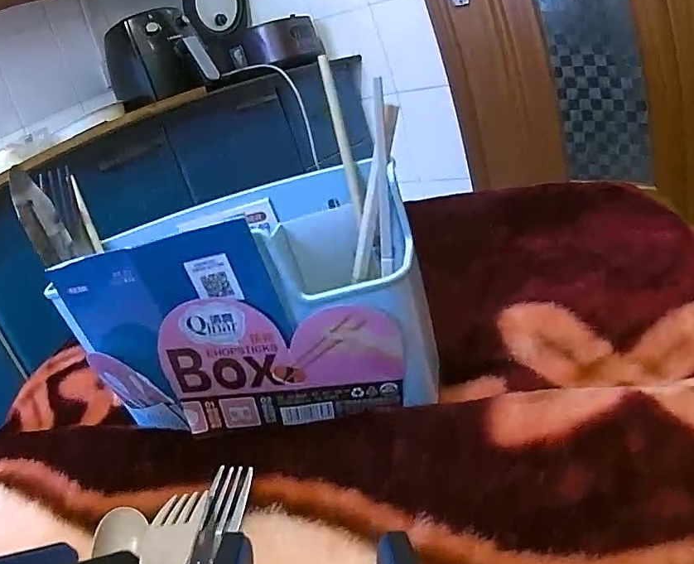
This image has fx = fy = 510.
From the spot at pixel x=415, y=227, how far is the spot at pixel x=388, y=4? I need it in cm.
approx 119.7 centimetres
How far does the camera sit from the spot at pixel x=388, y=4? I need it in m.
Its depth is about 1.353 metres.
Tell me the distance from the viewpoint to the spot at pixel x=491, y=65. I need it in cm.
I'd estimate 128.9 centimetres.
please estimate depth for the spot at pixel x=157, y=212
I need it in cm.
About 91.5 centimetres.
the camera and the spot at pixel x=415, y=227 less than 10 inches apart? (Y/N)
N
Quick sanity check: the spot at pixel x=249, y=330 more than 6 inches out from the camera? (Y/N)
Y
